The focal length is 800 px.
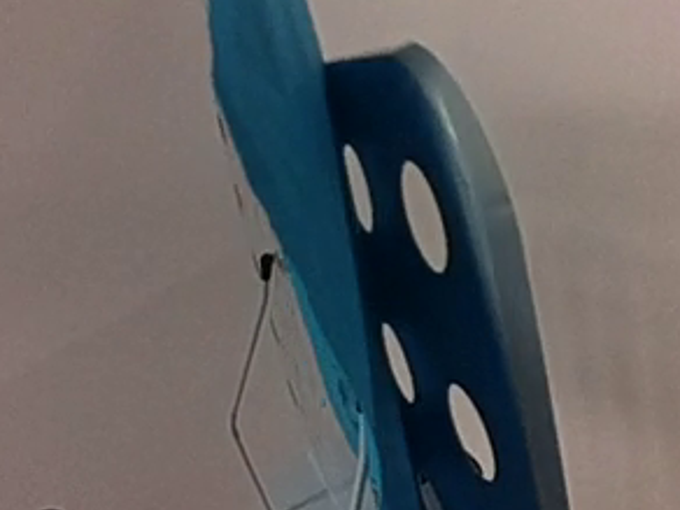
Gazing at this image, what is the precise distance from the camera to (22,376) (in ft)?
2.779

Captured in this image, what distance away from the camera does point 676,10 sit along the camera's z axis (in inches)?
19.05

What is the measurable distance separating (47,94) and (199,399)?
0.408m

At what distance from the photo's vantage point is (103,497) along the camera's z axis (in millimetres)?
904

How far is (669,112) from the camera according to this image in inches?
20.69

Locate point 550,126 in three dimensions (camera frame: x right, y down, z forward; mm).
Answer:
(168, -103, 620)

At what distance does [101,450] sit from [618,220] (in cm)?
63.7

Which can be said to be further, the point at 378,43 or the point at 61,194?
the point at 61,194

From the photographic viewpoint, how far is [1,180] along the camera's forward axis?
0.826 meters

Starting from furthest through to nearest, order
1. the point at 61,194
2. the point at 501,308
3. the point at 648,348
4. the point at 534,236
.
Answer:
the point at 61,194, the point at 534,236, the point at 648,348, the point at 501,308

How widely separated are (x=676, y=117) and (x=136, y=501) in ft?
2.449

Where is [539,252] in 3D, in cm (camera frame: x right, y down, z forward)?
(17.5, -0.2, 69.2)

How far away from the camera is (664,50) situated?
1.657 feet

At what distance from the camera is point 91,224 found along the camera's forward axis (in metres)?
0.888

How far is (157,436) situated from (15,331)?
218 mm

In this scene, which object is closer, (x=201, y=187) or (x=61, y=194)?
(x=61, y=194)

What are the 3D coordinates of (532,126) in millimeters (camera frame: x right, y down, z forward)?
(156, -105, 636)

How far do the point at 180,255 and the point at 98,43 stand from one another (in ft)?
0.882

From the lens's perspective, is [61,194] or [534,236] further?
[61,194]

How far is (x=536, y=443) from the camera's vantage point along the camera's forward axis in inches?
4.67

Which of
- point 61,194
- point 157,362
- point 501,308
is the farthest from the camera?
point 157,362

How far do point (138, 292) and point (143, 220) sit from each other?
85mm

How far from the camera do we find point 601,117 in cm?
57.6
